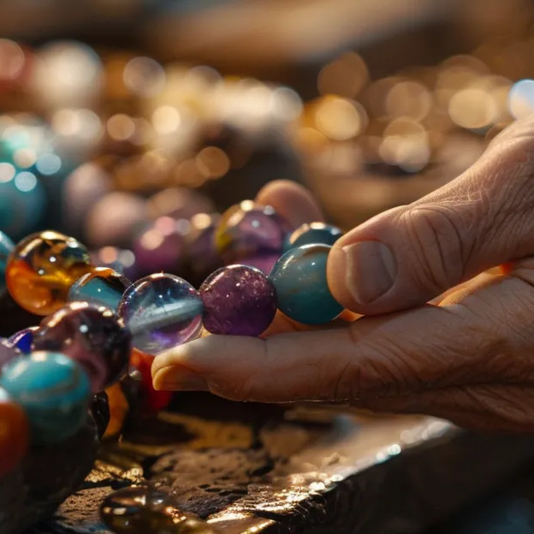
Looking through the camera, the teal round bead at (49, 394) is about 32.8 centimetres away.
From the lens, the purple amethyst bead at (87, 341) is about 34.6 centimetres away.
Relative to the camera, the surface at (8, 402) sits at a depth of 31.8 centimetres.
